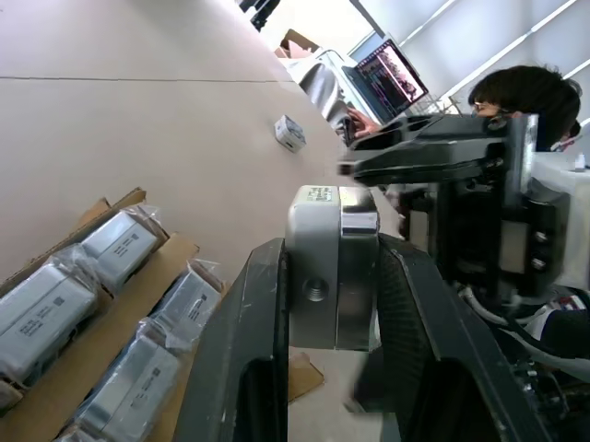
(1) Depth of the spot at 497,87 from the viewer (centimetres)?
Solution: 90.2 centimetres, roughly.
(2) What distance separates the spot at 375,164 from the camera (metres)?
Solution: Approximately 0.112 metres.
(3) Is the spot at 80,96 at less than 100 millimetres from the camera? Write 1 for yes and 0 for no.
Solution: 0
